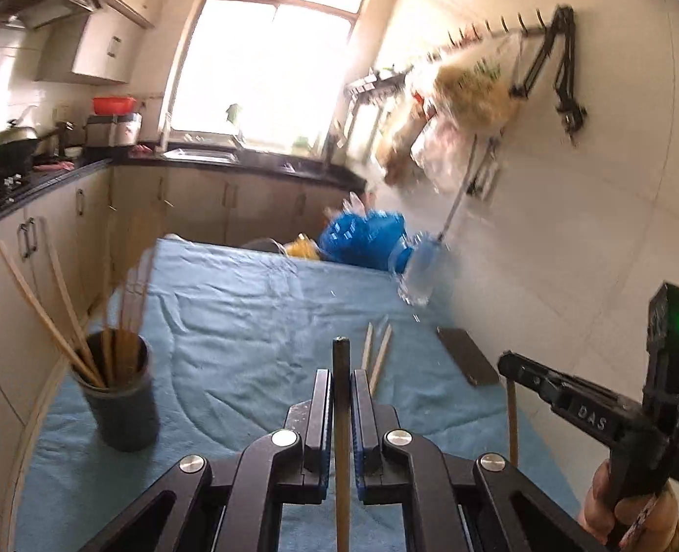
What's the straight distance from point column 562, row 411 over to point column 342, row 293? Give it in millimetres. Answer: 535
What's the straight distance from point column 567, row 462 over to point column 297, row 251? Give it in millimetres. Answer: 997
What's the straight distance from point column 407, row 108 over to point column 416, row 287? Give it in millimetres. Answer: 822
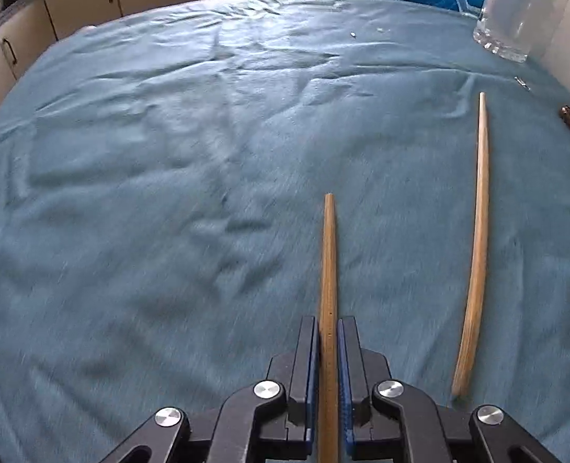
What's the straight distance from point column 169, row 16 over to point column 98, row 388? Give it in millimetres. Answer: 391
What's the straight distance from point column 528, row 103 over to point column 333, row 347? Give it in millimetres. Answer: 296
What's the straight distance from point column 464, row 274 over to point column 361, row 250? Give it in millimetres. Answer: 54
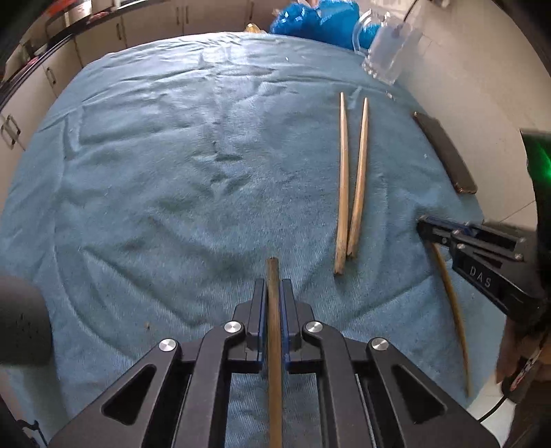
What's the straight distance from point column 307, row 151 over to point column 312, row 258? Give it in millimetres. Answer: 97
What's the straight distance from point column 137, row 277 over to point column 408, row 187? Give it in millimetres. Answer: 261
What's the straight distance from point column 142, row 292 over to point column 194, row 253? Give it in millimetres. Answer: 45
